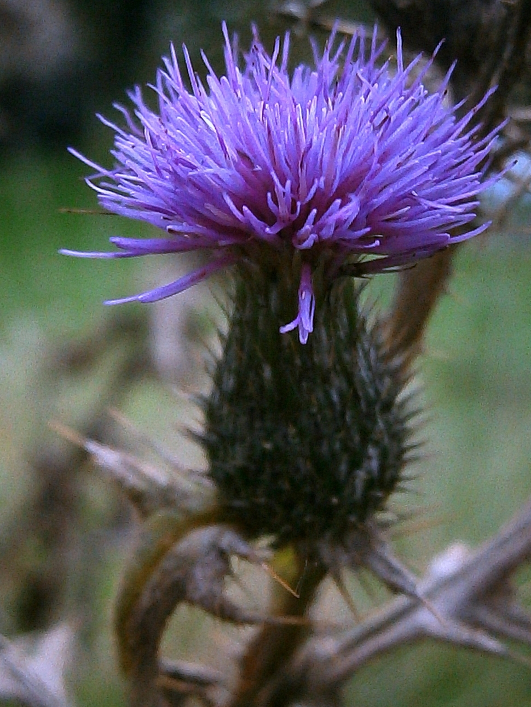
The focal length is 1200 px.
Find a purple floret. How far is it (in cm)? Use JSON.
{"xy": [295, 166], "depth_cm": 11.0}
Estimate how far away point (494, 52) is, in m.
0.121
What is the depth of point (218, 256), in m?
0.117
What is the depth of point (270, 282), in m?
0.118
